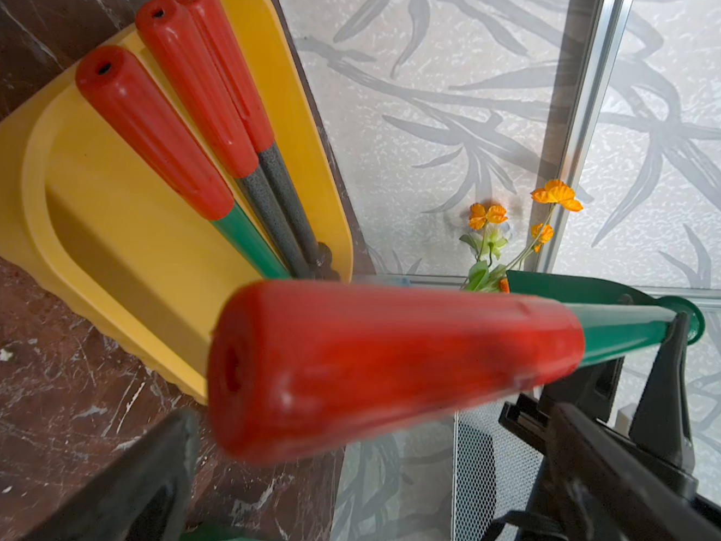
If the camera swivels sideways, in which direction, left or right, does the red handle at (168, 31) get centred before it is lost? Left.
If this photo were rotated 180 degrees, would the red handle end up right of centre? Yes.
